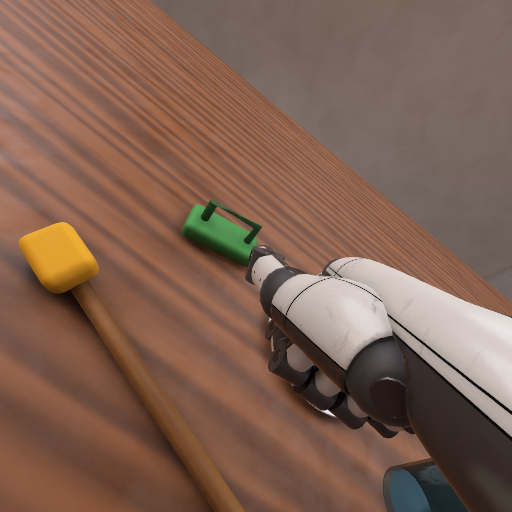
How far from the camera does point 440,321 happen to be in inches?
3.25

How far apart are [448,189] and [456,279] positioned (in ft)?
10.385

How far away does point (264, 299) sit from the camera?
144 mm

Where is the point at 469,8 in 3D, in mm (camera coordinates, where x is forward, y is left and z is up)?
(2624, -2091, 2424)

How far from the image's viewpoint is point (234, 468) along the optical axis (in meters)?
0.227

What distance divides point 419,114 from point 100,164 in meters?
3.861

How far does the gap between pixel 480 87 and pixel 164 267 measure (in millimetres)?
4059

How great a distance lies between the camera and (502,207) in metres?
3.429

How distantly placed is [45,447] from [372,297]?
22.5 centimetres

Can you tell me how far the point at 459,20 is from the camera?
268.5 cm

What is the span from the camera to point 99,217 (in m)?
0.310

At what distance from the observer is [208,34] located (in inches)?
132.27

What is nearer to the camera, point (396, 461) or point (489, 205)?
point (396, 461)

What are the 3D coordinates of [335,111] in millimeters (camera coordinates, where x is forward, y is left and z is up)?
(3402, -1009, 1835)

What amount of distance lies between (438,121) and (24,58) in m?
3.929

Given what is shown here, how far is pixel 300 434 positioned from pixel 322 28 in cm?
394.2

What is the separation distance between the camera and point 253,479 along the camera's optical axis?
0.230 metres

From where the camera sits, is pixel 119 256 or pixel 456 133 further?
pixel 456 133

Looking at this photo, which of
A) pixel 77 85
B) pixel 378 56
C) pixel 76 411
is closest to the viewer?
pixel 76 411

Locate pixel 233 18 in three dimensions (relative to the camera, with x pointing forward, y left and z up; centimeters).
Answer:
(320.2, 26.9, 283.8)

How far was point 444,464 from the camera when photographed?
0.069 metres

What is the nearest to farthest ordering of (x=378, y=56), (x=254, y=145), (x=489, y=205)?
(x=254, y=145), (x=378, y=56), (x=489, y=205)

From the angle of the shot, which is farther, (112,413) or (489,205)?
(489,205)
